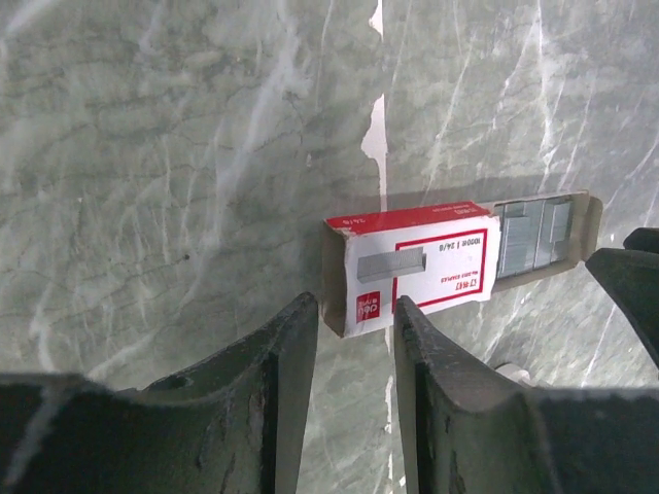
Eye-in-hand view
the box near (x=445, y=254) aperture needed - 4 centimetres
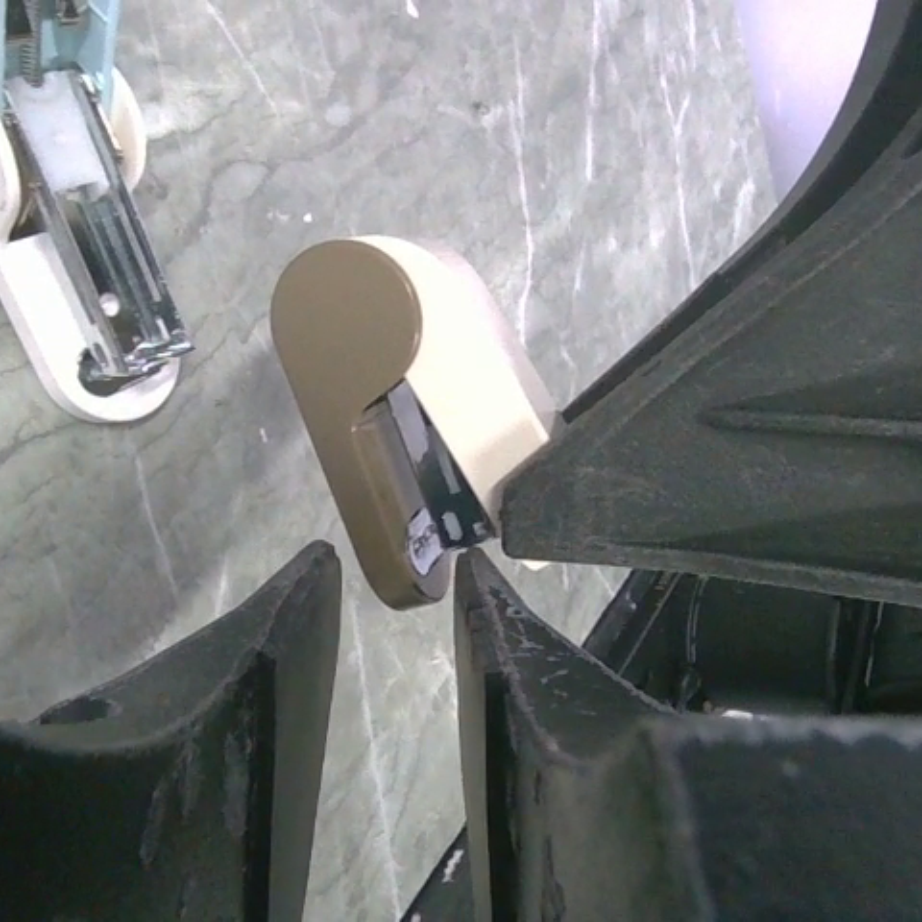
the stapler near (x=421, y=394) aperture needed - 4 centimetres
